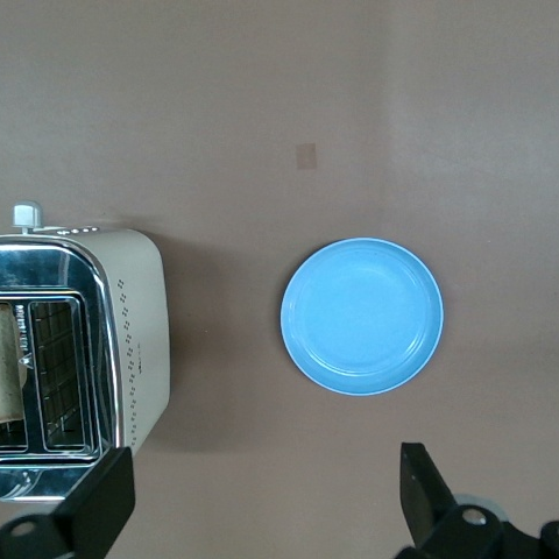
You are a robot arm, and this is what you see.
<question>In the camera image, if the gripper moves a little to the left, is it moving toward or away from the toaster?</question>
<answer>toward</answer>
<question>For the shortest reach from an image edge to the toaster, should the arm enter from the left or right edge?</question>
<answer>left</answer>
